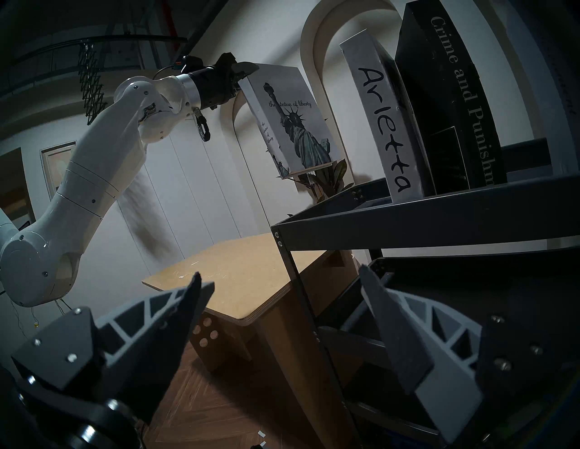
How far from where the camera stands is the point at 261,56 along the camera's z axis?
182.5 centimetres

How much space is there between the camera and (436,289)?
52.1 centimetres

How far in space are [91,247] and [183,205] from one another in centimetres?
103.0

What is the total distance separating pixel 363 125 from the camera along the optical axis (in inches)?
66.70

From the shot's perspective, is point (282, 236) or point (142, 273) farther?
point (142, 273)

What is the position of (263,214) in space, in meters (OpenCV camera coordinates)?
(-0.299, -0.138, 2.791)

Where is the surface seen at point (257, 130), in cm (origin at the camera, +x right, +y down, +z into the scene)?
(-33.6, -106.3, 242.3)

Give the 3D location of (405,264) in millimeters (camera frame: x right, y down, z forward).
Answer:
(343, 112, 613)

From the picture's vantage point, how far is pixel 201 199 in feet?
8.797

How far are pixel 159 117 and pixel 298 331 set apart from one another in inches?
21.86

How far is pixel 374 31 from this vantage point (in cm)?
135.8

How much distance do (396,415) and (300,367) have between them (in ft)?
0.865

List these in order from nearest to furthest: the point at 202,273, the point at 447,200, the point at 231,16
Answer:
the point at 447,200 → the point at 202,273 → the point at 231,16

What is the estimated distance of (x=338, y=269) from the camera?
0.704 meters

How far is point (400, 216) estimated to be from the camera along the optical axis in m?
0.265

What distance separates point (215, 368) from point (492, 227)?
5.792 ft

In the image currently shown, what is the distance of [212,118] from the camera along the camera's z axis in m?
2.533

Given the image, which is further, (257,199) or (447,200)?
(257,199)

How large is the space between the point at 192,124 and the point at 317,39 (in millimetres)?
1839

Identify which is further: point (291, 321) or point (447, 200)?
point (291, 321)

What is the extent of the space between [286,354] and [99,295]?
86.63 inches

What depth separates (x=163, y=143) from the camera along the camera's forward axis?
2.426 meters

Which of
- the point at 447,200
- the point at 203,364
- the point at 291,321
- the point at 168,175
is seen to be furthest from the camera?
the point at 168,175
